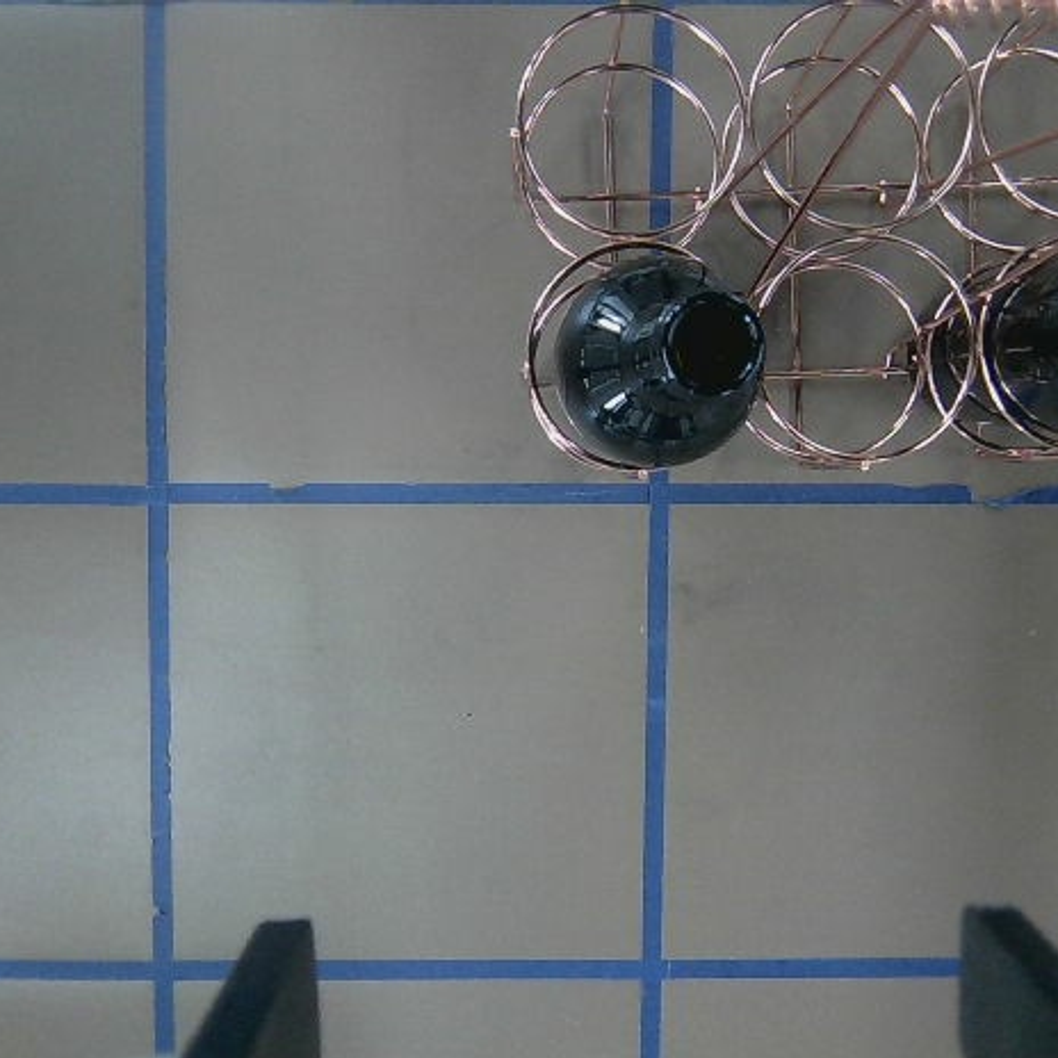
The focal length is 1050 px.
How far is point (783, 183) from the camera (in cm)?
50.4
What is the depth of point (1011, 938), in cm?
13.3
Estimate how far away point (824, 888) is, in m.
0.53
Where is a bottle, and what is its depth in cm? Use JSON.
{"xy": [662, 347], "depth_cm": 26.0}
